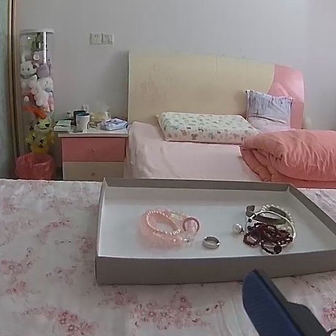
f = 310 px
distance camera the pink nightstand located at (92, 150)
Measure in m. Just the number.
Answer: 2.0
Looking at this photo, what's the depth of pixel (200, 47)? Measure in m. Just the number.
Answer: 2.3
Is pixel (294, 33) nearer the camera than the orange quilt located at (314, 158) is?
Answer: no
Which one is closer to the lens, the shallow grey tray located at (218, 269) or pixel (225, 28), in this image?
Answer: shallow grey tray located at (218, 269)
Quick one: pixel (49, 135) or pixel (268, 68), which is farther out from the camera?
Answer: pixel (268, 68)
